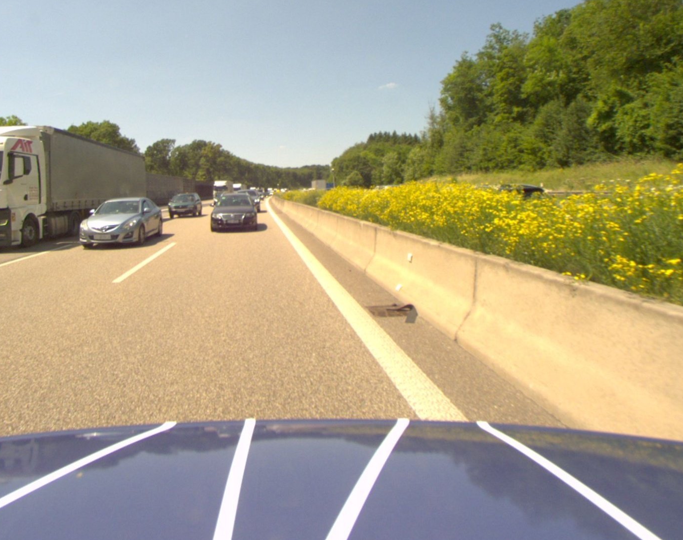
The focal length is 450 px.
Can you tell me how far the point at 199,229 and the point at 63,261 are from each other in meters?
8.32

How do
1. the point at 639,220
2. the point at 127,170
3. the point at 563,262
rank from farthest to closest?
1. the point at 127,170
2. the point at 639,220
3. the point at 563,262

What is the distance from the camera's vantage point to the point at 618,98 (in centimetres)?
3909

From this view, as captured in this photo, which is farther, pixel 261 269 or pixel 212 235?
pixel 212 235

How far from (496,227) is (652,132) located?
38.8 m

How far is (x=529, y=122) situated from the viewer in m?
54.6

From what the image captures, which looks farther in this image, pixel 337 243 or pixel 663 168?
pixel 663 168

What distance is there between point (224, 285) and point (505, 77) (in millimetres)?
58147

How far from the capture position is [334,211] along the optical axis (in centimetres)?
1223

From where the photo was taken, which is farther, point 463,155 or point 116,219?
point 463,155

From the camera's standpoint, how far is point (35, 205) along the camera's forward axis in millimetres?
12768

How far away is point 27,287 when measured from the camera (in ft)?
25.0

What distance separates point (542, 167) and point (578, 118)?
6758 mm

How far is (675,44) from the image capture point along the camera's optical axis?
40.7m

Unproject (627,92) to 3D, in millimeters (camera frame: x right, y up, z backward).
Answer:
(21869, 14251, -38988)

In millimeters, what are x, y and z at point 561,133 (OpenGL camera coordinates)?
(20082, 13194, -46151)

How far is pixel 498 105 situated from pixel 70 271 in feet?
219

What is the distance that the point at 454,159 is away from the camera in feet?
216

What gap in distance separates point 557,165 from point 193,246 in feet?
138

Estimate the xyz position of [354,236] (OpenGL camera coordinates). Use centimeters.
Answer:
(16, 71, -942)

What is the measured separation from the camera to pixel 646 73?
40223mm

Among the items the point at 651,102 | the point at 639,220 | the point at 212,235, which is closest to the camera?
the point at 639,220

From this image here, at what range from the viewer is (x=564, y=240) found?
13.3 feet
